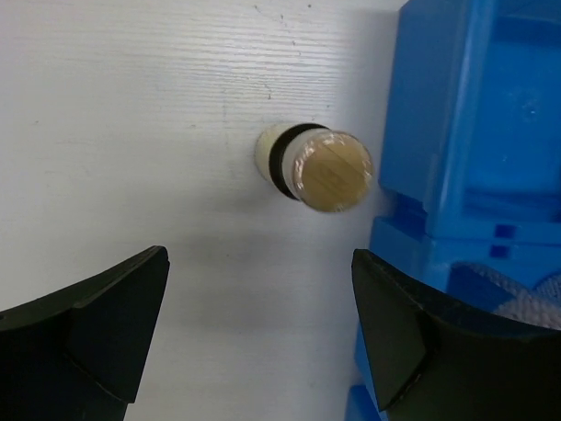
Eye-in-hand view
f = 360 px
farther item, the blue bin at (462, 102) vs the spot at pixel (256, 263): the spot at pixel (256, 263)
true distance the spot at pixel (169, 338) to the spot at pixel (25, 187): 15.8cm
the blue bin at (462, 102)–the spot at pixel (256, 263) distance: 18.1cm
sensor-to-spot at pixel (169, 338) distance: 29.0cm
